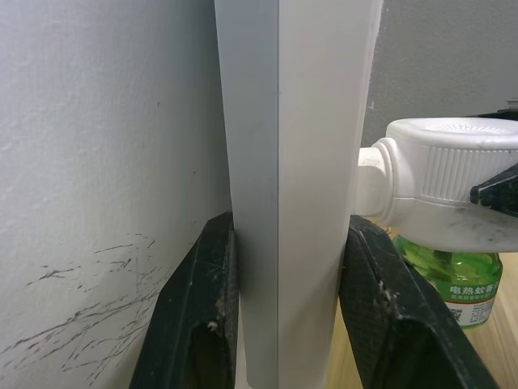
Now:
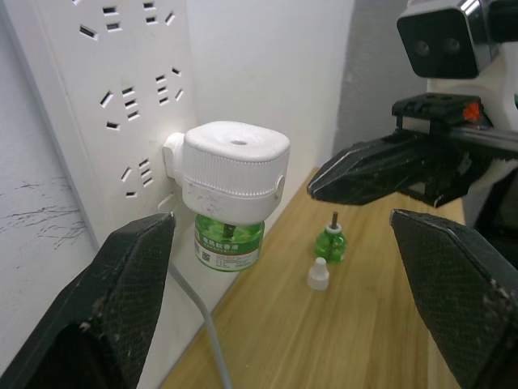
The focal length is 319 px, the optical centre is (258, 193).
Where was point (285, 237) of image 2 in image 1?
hidden
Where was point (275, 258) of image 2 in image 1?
hidden
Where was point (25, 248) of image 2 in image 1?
out of view
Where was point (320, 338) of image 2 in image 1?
out of view
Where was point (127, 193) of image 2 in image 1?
hidden
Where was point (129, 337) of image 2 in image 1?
on the gripper
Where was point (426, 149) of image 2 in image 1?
out of view
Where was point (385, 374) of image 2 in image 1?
out of view
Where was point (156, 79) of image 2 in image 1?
hidden
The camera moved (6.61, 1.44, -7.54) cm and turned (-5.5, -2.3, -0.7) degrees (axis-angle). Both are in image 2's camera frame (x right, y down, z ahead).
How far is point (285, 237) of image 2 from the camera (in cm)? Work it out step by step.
Match in image 1: hidden, so can't triangulate
Depth by eye ≈ 48.9 cm
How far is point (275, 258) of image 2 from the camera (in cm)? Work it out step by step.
Match in image 1: hidden, so can't triangulate
Depth by eye ≈ 45.0 cm
